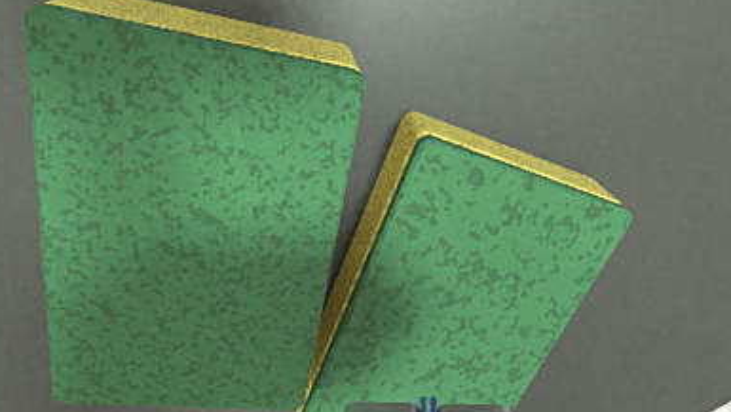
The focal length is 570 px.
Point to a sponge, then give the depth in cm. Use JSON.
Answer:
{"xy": [185, 200], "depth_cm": 14.4}

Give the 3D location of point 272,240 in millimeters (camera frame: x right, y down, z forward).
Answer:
(-24, 9, 151)

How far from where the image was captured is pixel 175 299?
0.510 feet

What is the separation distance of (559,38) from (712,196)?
92mm

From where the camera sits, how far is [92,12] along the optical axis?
132 mm

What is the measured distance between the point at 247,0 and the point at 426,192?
0.228 feet

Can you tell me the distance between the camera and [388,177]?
0.174 meters

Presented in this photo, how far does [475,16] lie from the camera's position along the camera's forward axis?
16.9cm

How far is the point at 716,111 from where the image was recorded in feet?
0.625

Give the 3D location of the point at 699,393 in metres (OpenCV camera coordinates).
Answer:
(0.162, 0.091, 0.254)

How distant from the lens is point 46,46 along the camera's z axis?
12.7 centimetres

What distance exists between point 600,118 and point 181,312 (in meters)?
0.144

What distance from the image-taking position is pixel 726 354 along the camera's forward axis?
244 millimetres

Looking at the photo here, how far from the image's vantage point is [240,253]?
15.2 centimetres
